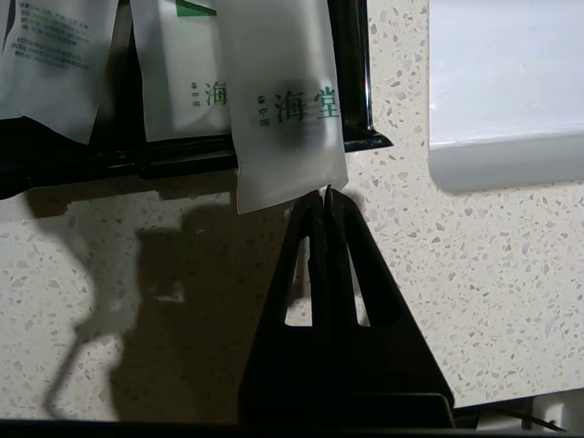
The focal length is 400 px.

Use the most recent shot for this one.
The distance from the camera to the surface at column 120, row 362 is 19.9cm.
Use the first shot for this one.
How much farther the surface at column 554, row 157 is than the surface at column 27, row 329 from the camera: 7.7cm.
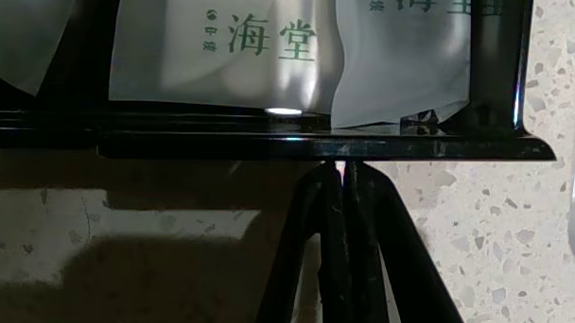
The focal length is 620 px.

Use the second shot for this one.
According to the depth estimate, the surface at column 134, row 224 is 16.1cm from the camera.
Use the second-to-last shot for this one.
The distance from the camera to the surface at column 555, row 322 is 22.2cm.
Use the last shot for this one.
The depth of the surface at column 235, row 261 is 16.4cm.
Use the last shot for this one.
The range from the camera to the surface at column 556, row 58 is 17.3cm.
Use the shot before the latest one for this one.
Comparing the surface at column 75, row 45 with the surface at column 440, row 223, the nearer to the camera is the surface at column 75, row 45.
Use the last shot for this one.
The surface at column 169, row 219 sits 16.2cm from the camera.
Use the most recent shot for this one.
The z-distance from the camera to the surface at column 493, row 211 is 17.2cm.
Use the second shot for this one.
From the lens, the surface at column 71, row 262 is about 15.9cm away.
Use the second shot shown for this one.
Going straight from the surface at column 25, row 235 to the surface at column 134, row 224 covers 2.8cm.
